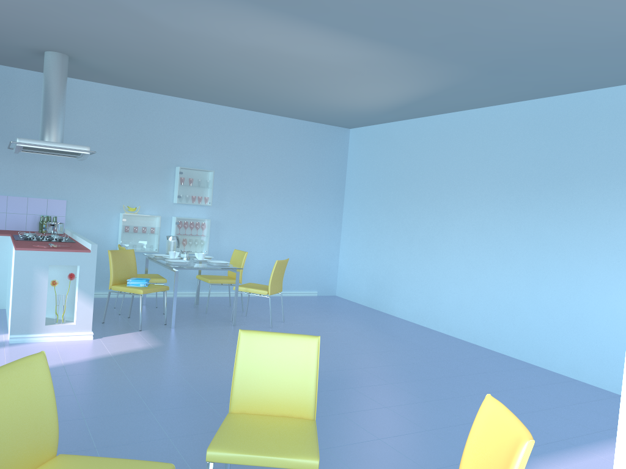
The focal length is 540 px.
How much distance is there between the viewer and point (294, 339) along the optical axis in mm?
2275

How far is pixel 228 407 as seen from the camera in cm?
327

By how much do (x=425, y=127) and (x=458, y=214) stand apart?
1314mm

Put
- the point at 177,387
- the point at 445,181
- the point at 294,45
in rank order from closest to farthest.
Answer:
the point at 177,387 → the point at 294,45 → the point at 445,181

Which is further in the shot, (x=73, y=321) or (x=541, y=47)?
(x=73, y=321)

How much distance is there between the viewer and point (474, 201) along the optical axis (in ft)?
18.8

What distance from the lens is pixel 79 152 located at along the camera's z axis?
4923 millimetres

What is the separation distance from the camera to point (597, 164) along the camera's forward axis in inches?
182

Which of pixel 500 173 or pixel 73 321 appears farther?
pixel 500 173

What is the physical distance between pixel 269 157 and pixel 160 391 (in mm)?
4495

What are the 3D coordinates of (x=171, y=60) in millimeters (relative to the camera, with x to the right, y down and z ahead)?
(-1302, -1600, 4988)

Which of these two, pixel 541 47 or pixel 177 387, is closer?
pixel 177 387

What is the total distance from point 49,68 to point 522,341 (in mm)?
5083

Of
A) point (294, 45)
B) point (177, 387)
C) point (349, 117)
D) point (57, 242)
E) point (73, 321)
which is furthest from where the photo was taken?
point (349, 117)

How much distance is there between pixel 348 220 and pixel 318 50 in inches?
152

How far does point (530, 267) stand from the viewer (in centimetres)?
503

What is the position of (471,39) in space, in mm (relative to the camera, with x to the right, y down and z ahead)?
(1097, -1351, 3762)

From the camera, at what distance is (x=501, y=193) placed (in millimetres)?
5436

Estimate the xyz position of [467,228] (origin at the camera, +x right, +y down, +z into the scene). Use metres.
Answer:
(1.65, -0.06, 5.77)

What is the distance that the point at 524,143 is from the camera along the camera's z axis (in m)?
5.31

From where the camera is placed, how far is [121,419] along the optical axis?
2.97 meters

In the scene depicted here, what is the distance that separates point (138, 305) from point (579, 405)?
14.9 feet

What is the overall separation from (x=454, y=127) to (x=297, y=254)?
9.37 feet
